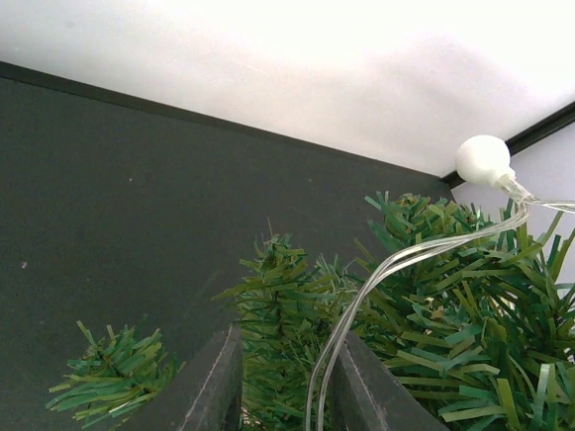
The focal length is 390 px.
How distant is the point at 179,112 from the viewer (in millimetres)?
489

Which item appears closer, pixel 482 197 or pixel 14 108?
pixel 14 108

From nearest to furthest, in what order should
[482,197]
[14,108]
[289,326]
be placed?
[289,326]
[14,108]
[482,197]

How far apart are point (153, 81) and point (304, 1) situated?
0.652 ft

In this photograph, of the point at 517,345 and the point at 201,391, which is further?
the point at 517,345

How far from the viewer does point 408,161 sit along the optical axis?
830 millimetres

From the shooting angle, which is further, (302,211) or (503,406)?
(302,211)

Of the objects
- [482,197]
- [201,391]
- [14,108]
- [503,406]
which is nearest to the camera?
[201,391]

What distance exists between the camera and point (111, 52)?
1.366 ft

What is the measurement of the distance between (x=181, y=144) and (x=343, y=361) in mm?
426

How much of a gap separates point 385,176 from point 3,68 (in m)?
0.596

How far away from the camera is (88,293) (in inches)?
12.74

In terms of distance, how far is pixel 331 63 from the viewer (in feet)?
1.668

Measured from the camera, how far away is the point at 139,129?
43.3 centimetres

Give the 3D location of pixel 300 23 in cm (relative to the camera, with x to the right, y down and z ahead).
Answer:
(1.5, -21.8, 43.8)

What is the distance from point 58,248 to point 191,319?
13.2 centimetres

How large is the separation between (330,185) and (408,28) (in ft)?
0.794

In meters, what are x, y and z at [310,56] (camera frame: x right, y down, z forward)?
(0.029, -0.201, 0.489)

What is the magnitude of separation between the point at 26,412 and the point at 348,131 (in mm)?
570

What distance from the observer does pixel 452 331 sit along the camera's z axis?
0.133 m

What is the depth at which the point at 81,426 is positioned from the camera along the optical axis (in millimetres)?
277

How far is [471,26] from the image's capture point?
0.505 metres

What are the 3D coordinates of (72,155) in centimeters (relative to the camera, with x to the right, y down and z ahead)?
(-20.7, -5.8, 37.0)
